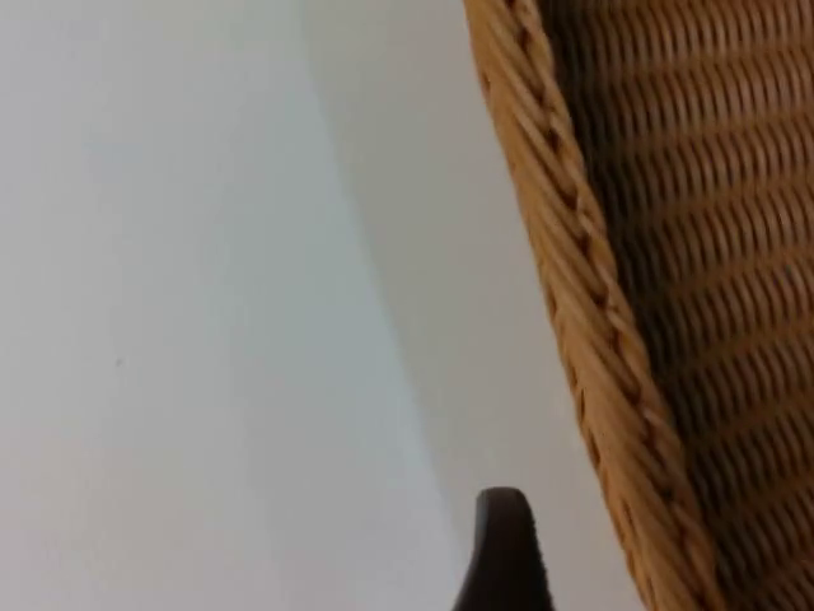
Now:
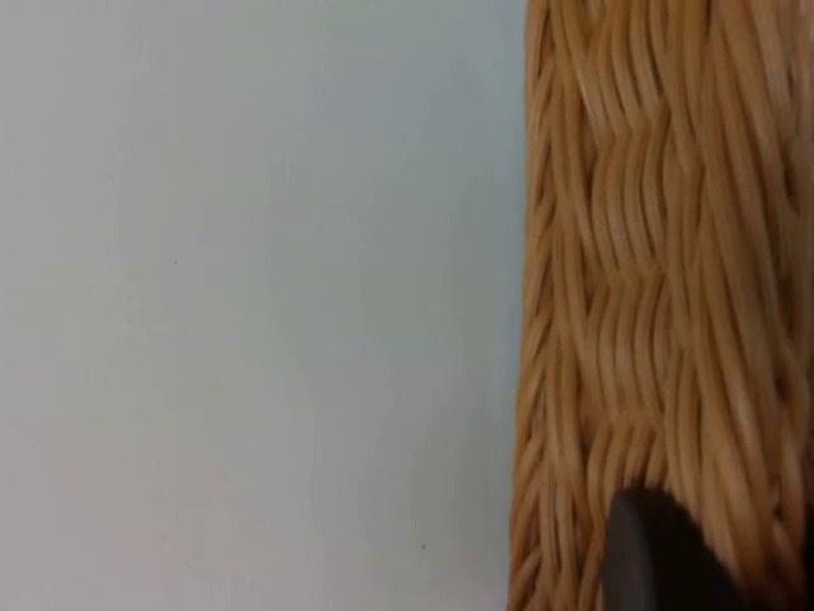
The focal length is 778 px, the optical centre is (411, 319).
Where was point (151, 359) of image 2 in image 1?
[254, 107]
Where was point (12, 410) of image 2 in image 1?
[151, 157]
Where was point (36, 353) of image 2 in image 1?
[160, 111]
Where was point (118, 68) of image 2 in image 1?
out of view
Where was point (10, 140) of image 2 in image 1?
out of view
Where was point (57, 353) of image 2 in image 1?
[177, 109]
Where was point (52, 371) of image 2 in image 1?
[176, 124]
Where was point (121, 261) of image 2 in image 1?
[213, 30]
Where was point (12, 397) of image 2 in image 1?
[149, 147]
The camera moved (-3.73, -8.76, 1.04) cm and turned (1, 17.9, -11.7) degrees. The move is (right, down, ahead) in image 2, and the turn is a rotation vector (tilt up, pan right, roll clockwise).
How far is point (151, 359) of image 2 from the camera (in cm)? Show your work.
In image 1: (254, 107)
Lens distortion: small
With the camera's turn undone = (254, 107) rotated by (-1, -17.9, 11.7) degrees = (31, 42)
Parallax in y = 42 - 359 = -317 px
Pixels from centre = 42 - 319 = -277 px
Depth = (focal length · move down - pixels from centre · move ahead) / parallax = (778 · (-8.76) - (-277) · 1.04) / (-317) = (-6815.28 - (-288.08)) / (-317) = -6527.2 / (-317) = 20.6 cm
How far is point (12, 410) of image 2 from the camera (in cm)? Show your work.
In image 1: (151, 157)
Lens distortion: small
With the camera's turn undone = (151, 157) rotated by (-1, -17.9, 11.7) degrees = (-111, 60)
Parallax in y = 60 - 410 = -350 px
Pixels from centre = 60 - 319 = -259 px
Depth = (focal length · move down - pixels from centre · move ahead) / parallax = (778 · (-8.76) - (-259) · 1.04) / (-350) = (-6815.28 - (-269.36)) / (-350) = -6545.92 / (-350) = 18.7 cm
